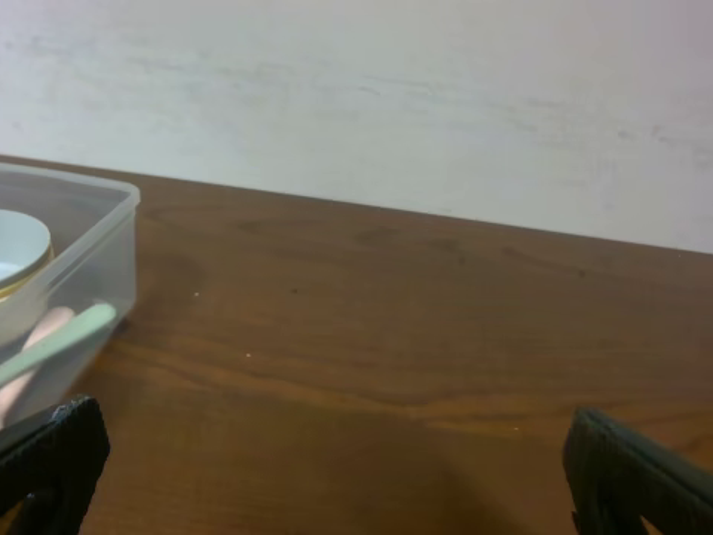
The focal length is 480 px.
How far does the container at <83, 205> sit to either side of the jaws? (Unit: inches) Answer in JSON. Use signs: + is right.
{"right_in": -7.3}
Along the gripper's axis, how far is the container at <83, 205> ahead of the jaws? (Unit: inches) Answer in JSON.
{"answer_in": 10.7}
